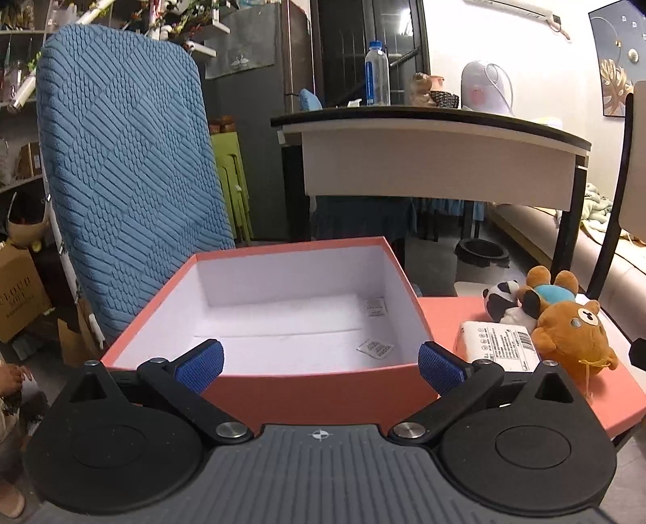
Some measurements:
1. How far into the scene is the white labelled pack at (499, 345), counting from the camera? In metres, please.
0.257 m.
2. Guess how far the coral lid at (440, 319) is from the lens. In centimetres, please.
That's 40.3 cm.
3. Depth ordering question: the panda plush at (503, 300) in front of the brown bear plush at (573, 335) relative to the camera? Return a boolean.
false
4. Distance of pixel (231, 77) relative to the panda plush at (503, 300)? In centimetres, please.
Estimated: 199.1 cm.
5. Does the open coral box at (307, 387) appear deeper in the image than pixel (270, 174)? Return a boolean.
false
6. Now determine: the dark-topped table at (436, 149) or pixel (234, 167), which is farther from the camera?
Pixel (234, 167).
